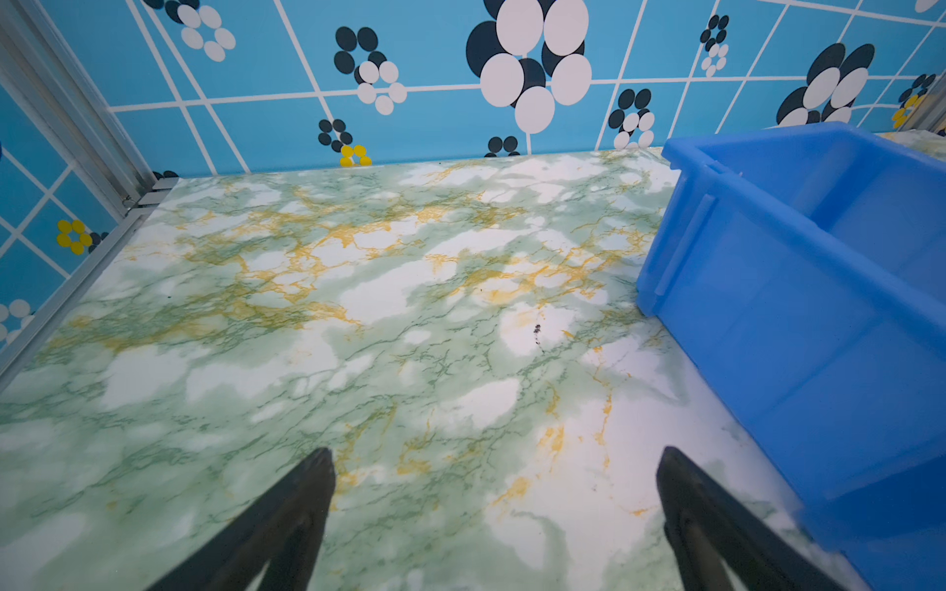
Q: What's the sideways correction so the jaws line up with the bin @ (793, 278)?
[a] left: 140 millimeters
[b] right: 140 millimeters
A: [b] right: 140 millimeters
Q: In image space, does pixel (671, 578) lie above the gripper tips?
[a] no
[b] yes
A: [a] no
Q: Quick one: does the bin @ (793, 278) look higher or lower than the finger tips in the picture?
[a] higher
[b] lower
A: [a] higher
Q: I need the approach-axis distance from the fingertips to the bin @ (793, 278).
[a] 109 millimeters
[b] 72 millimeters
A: [b] 72 millimeters
